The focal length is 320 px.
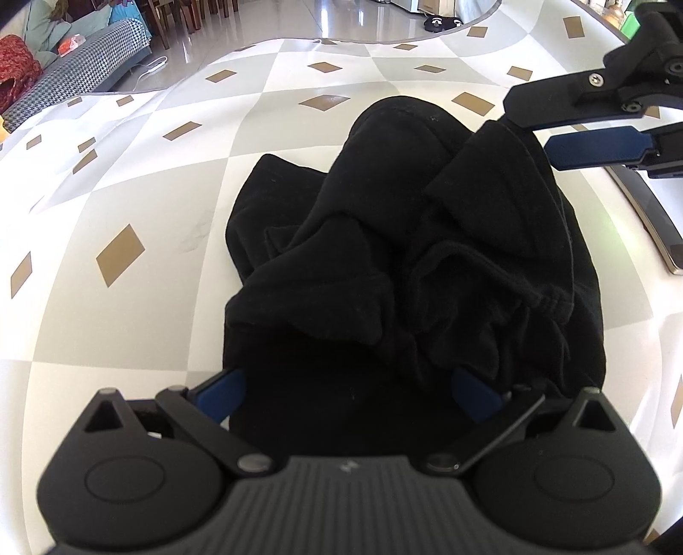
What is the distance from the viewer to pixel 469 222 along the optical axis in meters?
0.12

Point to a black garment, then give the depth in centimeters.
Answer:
[410, 256], 13.0 centimeters

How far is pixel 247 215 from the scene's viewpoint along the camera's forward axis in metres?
0.20

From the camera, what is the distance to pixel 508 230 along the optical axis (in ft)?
0.38

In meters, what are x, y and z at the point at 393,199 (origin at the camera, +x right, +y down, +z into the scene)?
(0.019, -0.039, 0.126)

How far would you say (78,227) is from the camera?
0.23 m

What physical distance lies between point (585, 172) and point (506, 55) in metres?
0.39

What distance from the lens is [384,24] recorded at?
148.2 cm

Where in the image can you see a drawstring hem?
(542, 299)

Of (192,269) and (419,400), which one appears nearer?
(419,400)

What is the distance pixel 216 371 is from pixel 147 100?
28.76 inches

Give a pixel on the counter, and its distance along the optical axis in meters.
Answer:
(128, 320), 0.181 meters

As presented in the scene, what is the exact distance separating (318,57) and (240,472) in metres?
0.59

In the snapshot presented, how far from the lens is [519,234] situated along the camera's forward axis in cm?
11.4

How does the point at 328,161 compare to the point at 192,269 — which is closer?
the point at 192,269

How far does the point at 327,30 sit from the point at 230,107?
1.67 metres

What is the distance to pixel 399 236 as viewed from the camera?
0.13 metres

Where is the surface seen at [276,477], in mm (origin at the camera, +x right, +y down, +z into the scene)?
(-14, 36, 54)

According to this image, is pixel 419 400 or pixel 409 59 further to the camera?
pixel 409 59

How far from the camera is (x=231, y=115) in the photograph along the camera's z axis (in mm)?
318
